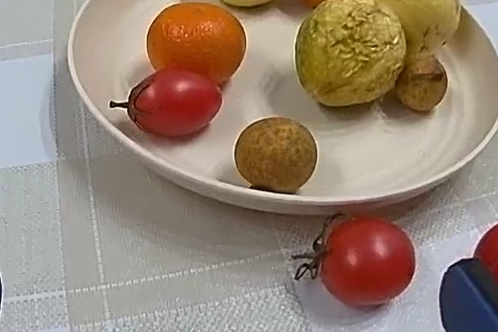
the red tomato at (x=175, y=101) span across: 37 millimeters.
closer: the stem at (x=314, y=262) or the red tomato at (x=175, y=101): The stem.
